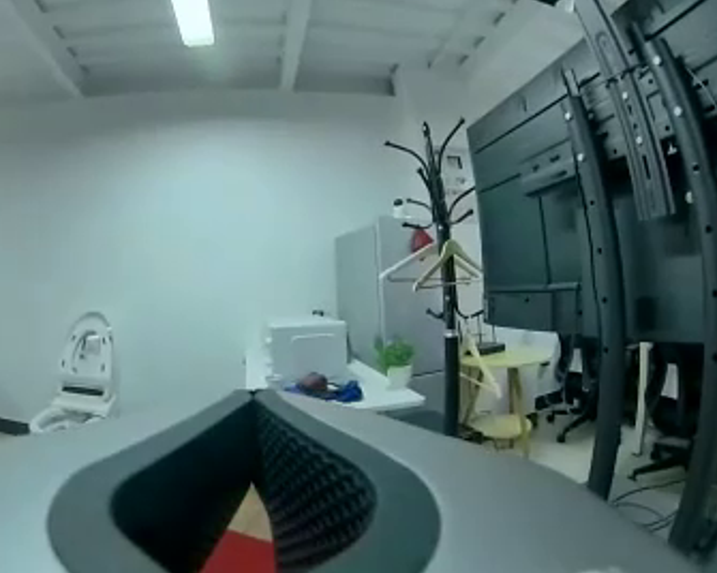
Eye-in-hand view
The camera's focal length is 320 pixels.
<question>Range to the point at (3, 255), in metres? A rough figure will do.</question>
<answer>About 1.41 metres from the camera.</answer>
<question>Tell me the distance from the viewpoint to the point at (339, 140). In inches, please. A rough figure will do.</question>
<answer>It's about 90 inches away.</answer>
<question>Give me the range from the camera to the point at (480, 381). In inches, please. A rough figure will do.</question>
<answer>80 inches, roughly.</answer>
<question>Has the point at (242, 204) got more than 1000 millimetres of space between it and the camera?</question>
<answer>Yes</answer>
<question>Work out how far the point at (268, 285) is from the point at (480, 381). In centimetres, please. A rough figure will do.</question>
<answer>~145 centimetres</answer>
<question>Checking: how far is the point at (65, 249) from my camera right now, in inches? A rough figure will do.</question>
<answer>About 63 inches.</answer>
